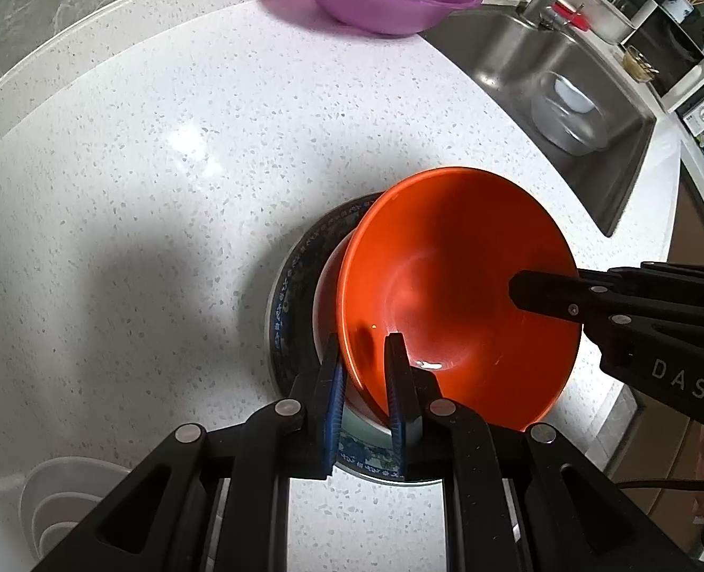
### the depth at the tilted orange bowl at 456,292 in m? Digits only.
0.167

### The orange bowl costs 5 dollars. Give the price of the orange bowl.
5 dollars

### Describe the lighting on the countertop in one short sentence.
The countertop is brightly lit, with a glare spot and some soft shadows.

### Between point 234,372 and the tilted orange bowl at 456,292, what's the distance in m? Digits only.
0.125

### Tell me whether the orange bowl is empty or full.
Empty

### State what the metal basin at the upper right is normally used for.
Washing dishes

